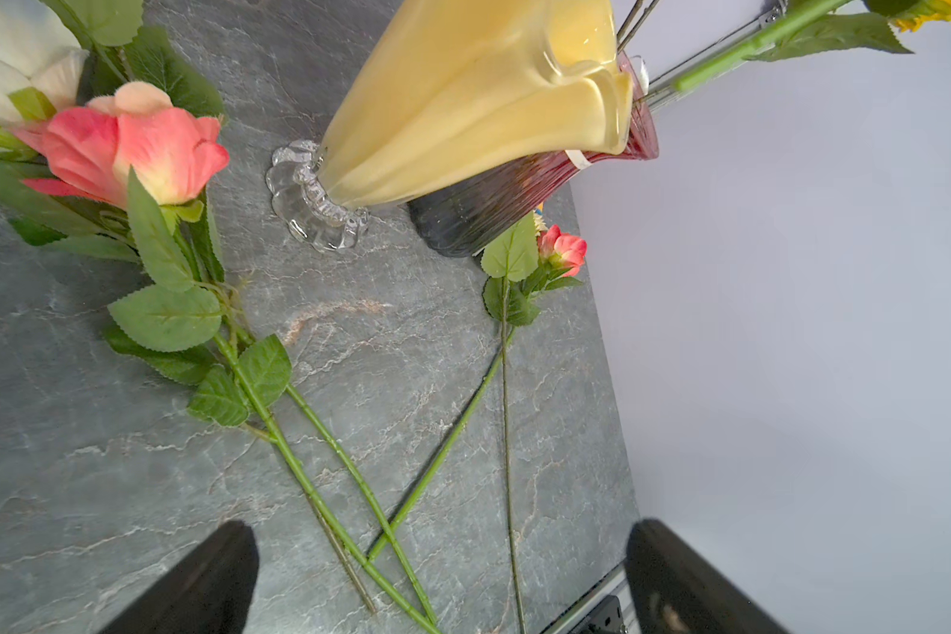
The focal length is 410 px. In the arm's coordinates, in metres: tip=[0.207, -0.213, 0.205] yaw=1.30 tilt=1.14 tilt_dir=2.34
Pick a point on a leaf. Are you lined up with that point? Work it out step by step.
Leaf: at (166, 320)
Spot straight below the gripper: (166, 524)
Error right in the picture ≈ -0.030 m
Error up in the picture ≈ 0.091 m
Picture right, in the arm's axes = (cos(yaw), sin(yaw)) = (cos(1.30), sin(1.30)) = (0.267, 0.964)
Picture up, in the arm's axes = (-sin(yaw), cos(yaw)) = (-0.964, 0.267)
Move = error right * picture right + error up * picture up = -0.030 * (0.267, 0.964) + 0.091 * (-0.964, 0.267) = (-0.096, -0.005) m
Target = tip + move = (0.207, -0.213) + (-0.096, -0.005) = (0.111, -0.218) m
Length of the move = sqrt((-0.096)^2 + (-0.005)^2) = 0.096 m
Lined up (within 0.02 m)? 0.096 >= 0.02, so no
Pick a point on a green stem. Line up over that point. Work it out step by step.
Green stem: at (475, 400)
Spot straight below the gripper: (166, 524)
Error right in the picture ≈ 0.254 m
Error up in the picture ≈ 0.102 m
Picture right, in the arm's axes = (cos(yaw), sin(yaw)) = (cos(1.30), sin(1.30)) = (0.267, 0.964)
Picture up, in the arm's axes = (-sin(yaw), cos(yaw)) = (-0.964, 0.267)
Move = error right * picture right + error up * picture up = 0.254 * (0.267, 0.964) + 0.102 * (-0.964, 0.267) = (-0.031, 0.272) m
Target = tip + move = (0.207, -0.213) + (-0.031, 0.272) = (0.176, 0.059) m
Length of the move = sqrt((-0.031)^2 + 0.272^2) = 0.274 m
Lined up before moving (within 0.02 m)? 0.274 >= 0.02, so no
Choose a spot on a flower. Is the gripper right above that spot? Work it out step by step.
Flower: at (106, 138)
Spot straight below the gripper: (166, 524)
Error right in the picture ≈ -0.079 m
Error up in the picture ≈ 0.151 m
Picture right, in the arm's axes = (cos(yaw), sin(yaw)) = (cos(1.30), sin(1.30)) = (0.267, 0.964)
Picture up, in the arm's axes = (-sin(yaw), cos(yaw)) = (-0.964, 0.267)
Move = error right * picture right + error up * picture up = -0.079 * (0.267, 0.964) + 0.151 * (-0.964, 0.267) = (-0.167, -0.036) m
Target = tip + move = (0.207, -0.213) + (-0.167, -0.036) = (0.040, -0.249) m
Length of the move = sqrt((-0.167)^2 + (-0.036)^2) = 0.171 m
Lined up (within 0.02 m)? 0.171 >= 0.02, so no
